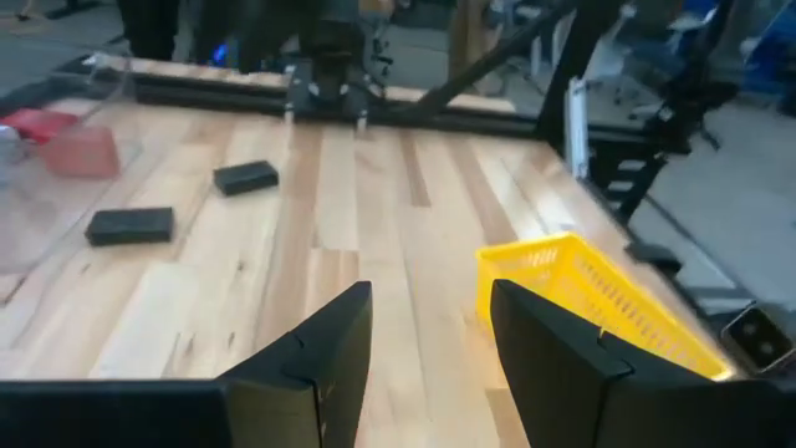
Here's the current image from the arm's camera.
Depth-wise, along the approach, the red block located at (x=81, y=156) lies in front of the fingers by two hundred seventy-eight millimetres.
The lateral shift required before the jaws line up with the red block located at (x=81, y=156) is three hundred twelve millimetres left.
